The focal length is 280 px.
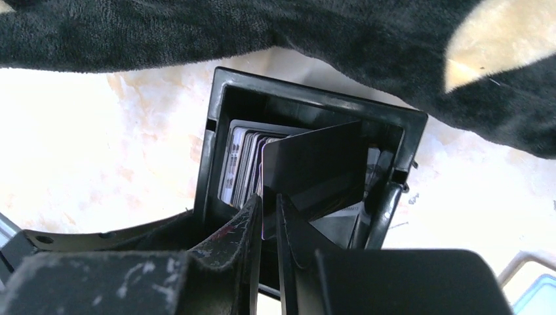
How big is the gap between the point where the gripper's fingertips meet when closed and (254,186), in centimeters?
1.9

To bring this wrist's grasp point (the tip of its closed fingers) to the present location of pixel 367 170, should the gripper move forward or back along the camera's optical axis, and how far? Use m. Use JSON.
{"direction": "forward", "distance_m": 0.024}

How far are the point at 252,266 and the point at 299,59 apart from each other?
6.97 inches

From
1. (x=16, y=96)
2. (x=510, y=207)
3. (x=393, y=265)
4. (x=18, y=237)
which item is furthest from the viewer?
(x=16, y=96)

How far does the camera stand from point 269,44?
0.180 meters

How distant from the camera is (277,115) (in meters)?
0.185

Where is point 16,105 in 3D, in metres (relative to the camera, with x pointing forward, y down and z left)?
(0.326, -0.063, 0.305)

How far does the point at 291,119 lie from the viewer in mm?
182

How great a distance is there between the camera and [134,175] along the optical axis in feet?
0.980

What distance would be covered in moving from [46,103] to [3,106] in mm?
69

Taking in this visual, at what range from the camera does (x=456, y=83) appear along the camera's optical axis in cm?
14.9

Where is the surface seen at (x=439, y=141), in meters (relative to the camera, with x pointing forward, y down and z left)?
(0.210, -0.013, -0.121)

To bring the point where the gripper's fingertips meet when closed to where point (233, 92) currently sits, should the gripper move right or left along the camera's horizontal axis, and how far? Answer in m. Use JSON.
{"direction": "left", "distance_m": 0.023}

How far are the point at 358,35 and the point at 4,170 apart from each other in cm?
44.9

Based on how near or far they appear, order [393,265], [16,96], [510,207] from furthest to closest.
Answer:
1. [16,96]
2. [510,207]
3. [393,265]

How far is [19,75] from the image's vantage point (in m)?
0.316

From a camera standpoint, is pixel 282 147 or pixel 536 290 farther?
pixel 536 290

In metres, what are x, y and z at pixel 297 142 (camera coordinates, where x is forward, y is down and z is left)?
(0.143, -0.008, -0.010)

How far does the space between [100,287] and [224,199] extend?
0.471 ft

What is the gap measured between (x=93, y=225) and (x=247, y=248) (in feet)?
1.077

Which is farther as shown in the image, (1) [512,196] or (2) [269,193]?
(1) [512,196]

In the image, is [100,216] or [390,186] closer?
[390,186]

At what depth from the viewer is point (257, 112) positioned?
0.185 m

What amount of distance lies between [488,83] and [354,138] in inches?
2.80

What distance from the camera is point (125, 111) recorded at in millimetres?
285

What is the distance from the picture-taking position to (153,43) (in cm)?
15.9

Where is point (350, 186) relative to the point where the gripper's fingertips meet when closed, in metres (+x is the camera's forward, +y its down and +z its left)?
(0.017, -0.004, -0.046)
